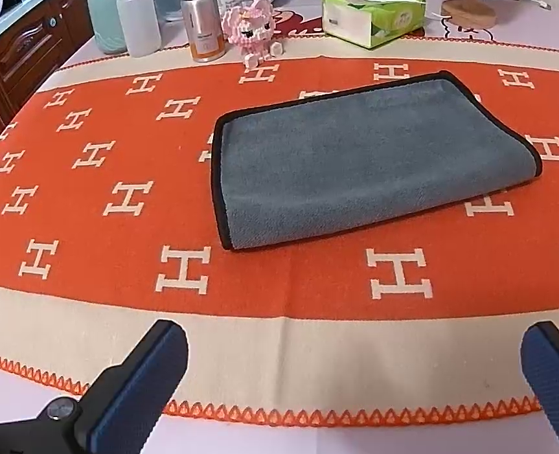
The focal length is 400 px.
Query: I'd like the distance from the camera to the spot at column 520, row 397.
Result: It's about 22 cm away.
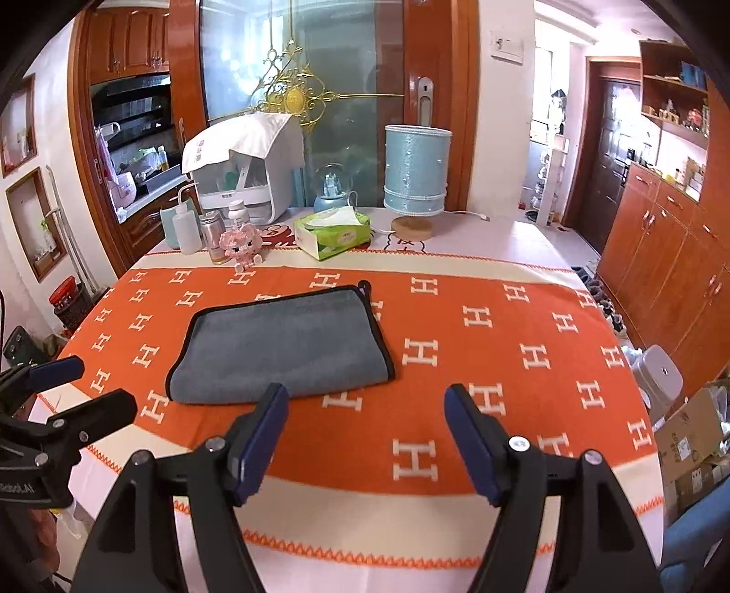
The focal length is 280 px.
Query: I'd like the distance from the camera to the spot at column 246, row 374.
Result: It's about 32 cm away.
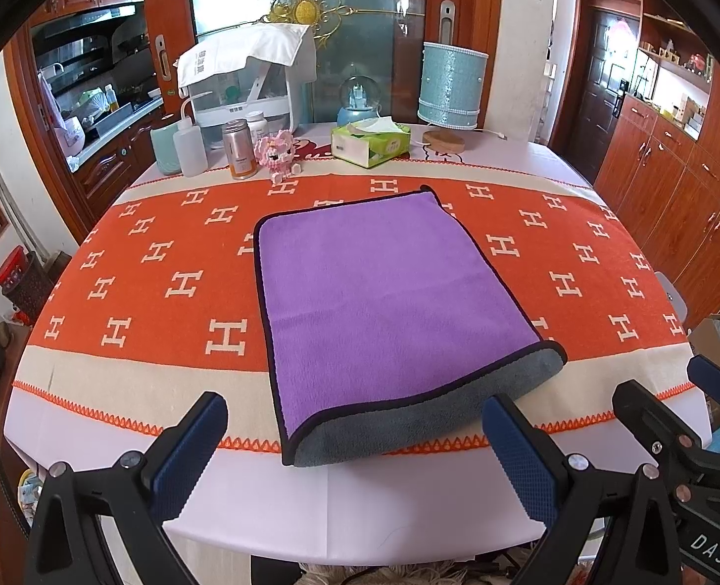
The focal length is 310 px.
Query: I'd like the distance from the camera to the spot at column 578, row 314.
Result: It's about 33 cm away.
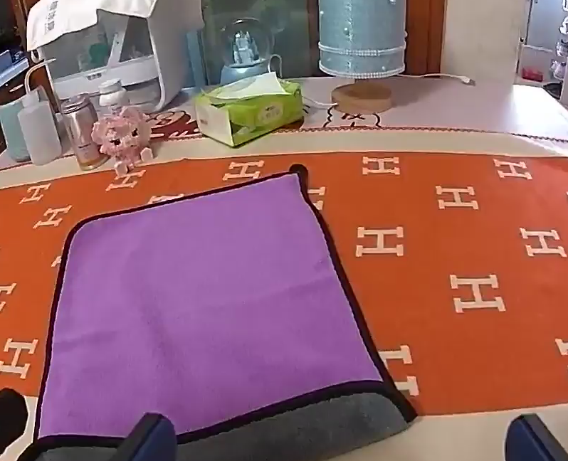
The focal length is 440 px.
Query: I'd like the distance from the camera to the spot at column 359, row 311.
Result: It's about 35 cm away.
